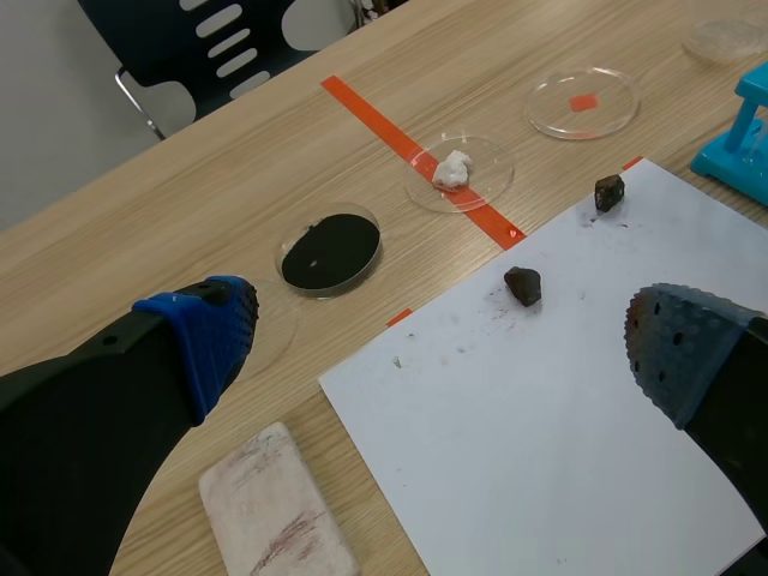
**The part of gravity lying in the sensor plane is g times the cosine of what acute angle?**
52 degrees

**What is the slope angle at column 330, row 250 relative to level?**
2 degrees

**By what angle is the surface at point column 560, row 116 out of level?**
0 degrees

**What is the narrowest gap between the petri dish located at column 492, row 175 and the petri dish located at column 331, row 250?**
0.03 m

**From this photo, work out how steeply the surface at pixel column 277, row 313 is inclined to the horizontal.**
2 degrees

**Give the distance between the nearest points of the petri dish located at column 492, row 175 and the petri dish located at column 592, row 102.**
0.04 m

